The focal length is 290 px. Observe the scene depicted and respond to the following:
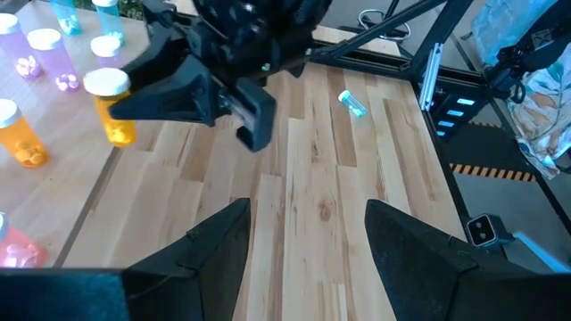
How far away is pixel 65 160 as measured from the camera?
272mm

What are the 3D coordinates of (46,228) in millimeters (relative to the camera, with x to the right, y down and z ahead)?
(-197, 54, 234)

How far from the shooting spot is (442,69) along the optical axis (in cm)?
75.6

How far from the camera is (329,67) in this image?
0.707m

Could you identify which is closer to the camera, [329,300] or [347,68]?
[329,300]

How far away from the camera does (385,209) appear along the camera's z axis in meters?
0.094

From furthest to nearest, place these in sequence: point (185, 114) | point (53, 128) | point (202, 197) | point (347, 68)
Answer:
point (347, 68), point (202, 197), point (53, 128), point (185, 114)

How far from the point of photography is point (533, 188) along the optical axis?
73.69 inches

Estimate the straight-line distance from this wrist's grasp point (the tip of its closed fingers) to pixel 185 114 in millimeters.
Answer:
175

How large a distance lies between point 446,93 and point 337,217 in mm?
529

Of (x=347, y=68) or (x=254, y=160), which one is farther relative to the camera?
(x=347, y=68)

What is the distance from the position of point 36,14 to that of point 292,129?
412 mm

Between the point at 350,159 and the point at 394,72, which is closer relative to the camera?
the point at 350,159

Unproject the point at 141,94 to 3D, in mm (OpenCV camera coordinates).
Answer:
(-108, -51, 213)

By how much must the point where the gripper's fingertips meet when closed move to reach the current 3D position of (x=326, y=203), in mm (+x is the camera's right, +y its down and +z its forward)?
(55, 48, 366)

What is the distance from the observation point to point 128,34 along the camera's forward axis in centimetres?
39.9

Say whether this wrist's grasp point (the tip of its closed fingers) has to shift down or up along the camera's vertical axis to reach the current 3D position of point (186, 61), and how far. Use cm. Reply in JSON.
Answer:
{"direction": "up", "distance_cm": 9.9}

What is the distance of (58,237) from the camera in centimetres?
23.3

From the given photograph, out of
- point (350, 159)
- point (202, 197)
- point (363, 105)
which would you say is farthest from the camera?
point (363, 105)

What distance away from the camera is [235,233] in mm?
82

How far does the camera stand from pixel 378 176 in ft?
1.747

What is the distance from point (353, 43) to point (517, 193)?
1.799 metres

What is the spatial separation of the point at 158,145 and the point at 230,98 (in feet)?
0.975

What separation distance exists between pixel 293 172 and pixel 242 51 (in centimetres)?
28.6

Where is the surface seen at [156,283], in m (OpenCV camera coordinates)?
(-0.019, 0.018, 0.042)

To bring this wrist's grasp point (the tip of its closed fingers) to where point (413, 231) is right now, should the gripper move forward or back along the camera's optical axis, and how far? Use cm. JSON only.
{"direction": "back", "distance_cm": 3.2}

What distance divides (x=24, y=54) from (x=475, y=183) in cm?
210.0
